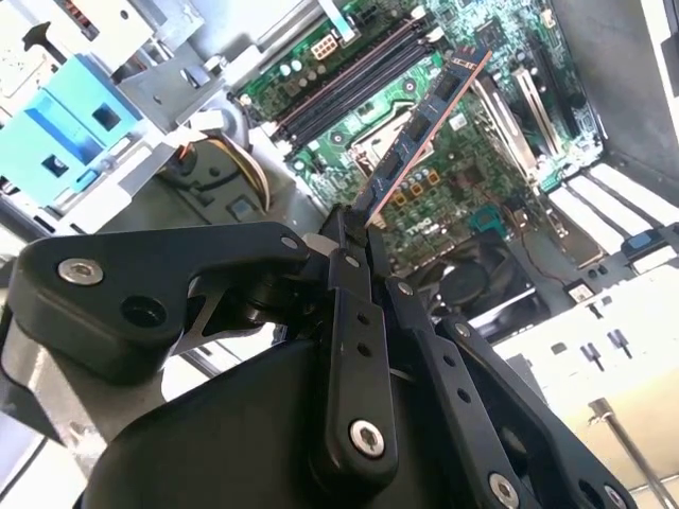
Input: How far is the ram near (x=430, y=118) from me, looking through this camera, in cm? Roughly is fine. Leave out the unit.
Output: 16
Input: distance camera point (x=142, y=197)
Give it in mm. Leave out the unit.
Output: 350
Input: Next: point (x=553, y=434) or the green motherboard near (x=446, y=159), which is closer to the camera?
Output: point (x=553, y=434)
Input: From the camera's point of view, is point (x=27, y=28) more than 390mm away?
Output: no
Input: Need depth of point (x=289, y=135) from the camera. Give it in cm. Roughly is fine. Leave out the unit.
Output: 36
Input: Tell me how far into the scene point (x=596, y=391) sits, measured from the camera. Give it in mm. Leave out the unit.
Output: 591
